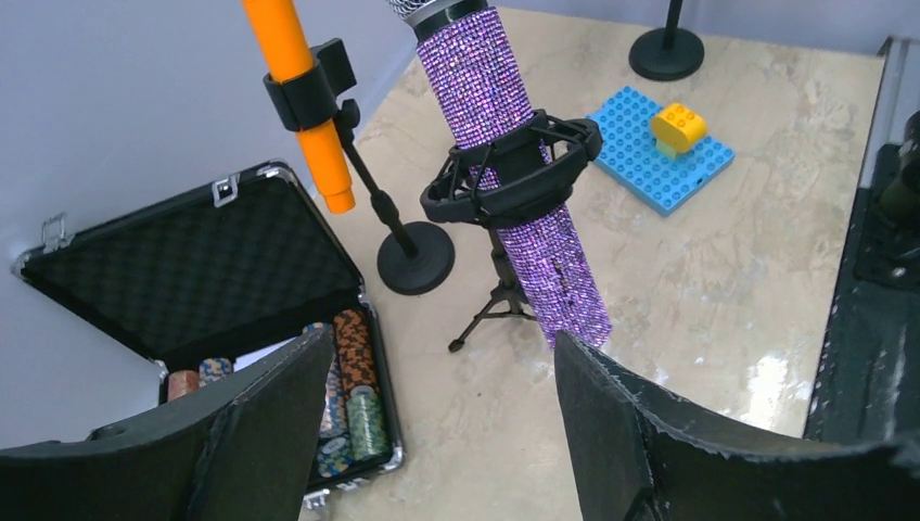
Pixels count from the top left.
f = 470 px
Suppose a straight sweep across the picture passes the orange microphone near (320, 149) and then the purple glitter microphone near (464, 49). Does it end on the right or left side? Answer: right
If I add a logo on one half, which half keeps it off the orange microphone near (320, 149), right or left? Answer: right
If both were identical tools, which would look smaller to this wrist camera, the orange microphone near (320, 149) or the purple glitter microphone near (464, 49)? Answer: the orange microphone
